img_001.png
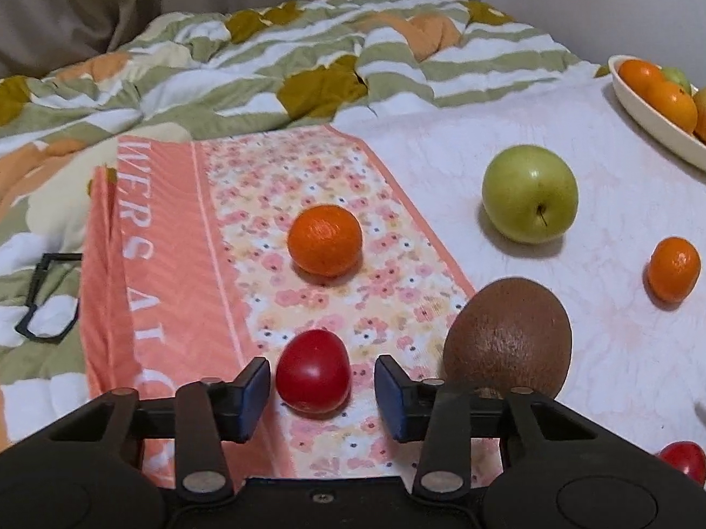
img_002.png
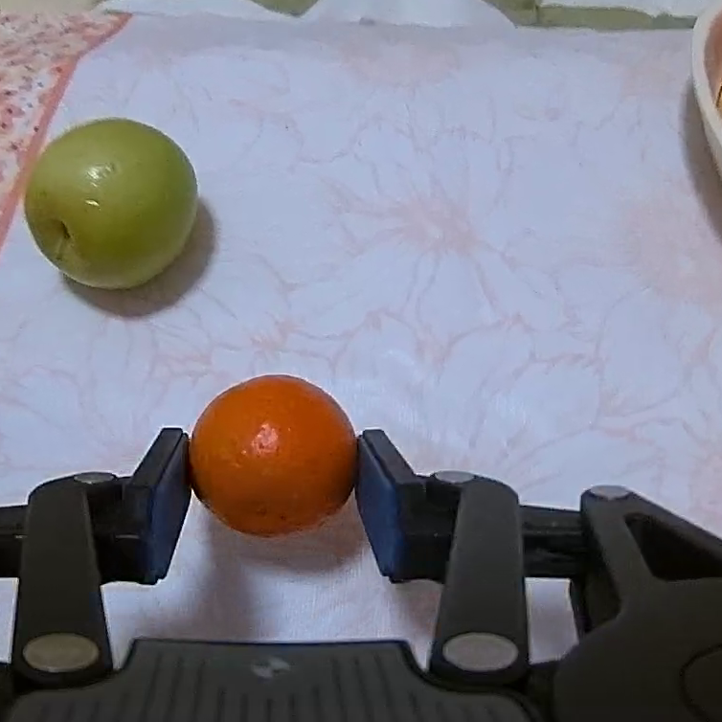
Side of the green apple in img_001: right.
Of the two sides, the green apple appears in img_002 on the left.
